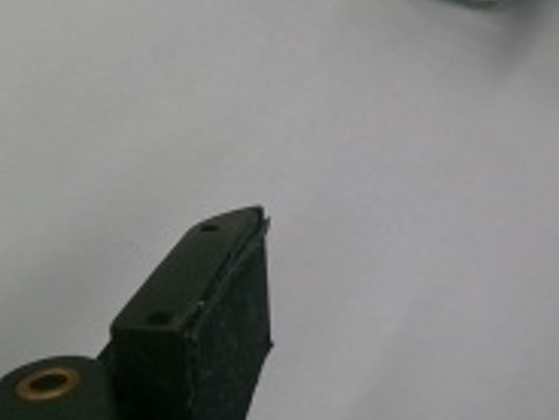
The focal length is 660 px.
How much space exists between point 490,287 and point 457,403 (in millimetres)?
42

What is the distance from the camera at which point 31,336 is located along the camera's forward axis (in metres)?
0.20

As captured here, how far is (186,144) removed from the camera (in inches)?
9.28

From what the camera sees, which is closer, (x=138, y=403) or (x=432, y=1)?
(x=138, y=403)

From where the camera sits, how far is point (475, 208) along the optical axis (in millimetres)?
228

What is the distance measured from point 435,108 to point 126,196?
0.386 feet

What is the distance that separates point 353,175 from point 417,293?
0.05 metres

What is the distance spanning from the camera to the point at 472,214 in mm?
226

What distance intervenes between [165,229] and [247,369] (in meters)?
0.13

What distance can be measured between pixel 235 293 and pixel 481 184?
0.17 meters

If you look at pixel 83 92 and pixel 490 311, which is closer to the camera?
pixel 490 311

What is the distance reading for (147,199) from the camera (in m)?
0.22

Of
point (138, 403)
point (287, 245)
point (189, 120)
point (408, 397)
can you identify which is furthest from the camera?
point (189, 120)

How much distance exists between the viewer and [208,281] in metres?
0.08

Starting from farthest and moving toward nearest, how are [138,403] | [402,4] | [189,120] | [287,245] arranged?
[402,4] > [189,120] > [287,245] > [138,403]

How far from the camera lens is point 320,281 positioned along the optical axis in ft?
0.69

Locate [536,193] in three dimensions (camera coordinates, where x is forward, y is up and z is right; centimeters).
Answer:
(23.3, 0.6, 9.5)

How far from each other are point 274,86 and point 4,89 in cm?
9.1

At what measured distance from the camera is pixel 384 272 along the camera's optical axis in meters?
0.21

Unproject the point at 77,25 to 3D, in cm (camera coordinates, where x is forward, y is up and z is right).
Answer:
(26.1, 6.7, -7.2)

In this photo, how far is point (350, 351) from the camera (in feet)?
0.65

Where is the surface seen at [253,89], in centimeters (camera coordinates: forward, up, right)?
(25.0, 4.4, -0.8)
